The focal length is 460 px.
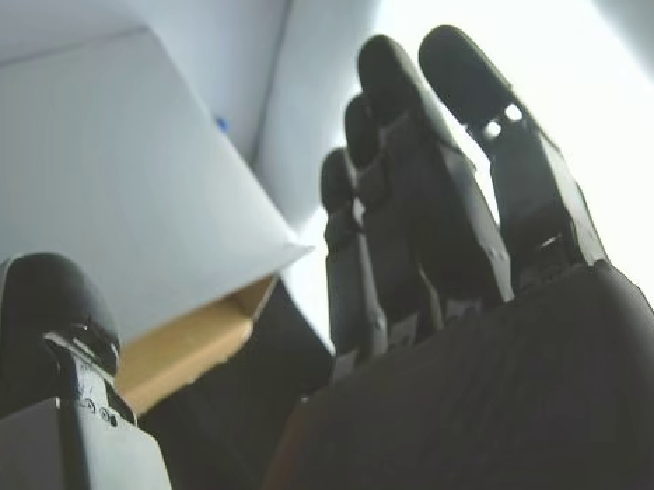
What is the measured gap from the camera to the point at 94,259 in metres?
0.251

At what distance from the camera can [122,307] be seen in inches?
9.60

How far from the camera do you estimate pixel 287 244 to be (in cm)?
28.3

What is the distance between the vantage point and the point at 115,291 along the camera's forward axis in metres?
0.247
